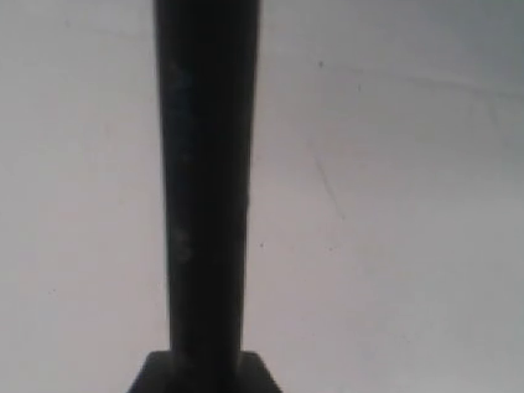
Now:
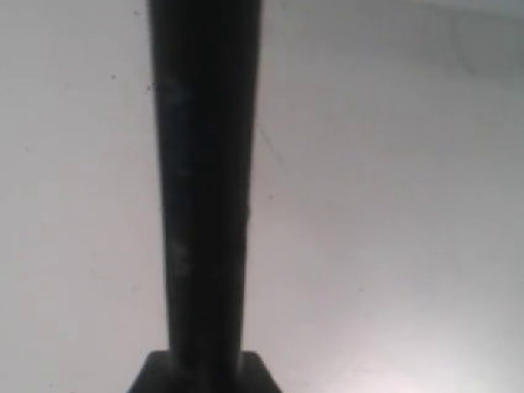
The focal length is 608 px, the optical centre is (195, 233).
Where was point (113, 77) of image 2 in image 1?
hidden
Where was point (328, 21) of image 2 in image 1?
[398, 101]
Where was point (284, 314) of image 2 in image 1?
[336, 367]
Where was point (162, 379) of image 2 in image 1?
on the gripper
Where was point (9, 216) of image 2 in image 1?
[85, 265]
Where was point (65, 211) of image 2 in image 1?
[139, 261]
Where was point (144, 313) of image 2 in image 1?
hidden
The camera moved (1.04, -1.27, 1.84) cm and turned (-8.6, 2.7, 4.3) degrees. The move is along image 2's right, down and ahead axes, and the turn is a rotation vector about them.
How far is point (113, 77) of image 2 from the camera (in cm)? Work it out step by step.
In image 1: hidden, so can't triangulate
Depth ≈ 13.4 cm
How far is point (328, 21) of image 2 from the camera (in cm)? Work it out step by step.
In image 1: (398, 101)
Lens distortion: small
With the camera's turn undone = (398, 101) rotated by (8.6, -2.7, -4.3) degrees = (361, -10)
Disparity in x = 361 - 328 = 33 px
Pixels from centre = 361 - 195 = 166 px
Depth = (focal length · move right - pixels from centre · move ahead) / disparity = (608 · 1.04 - 166 · 1.84) / 33 = (632.32 - 305.44) / 33 = 326.88 / 33 = 9.9 cm
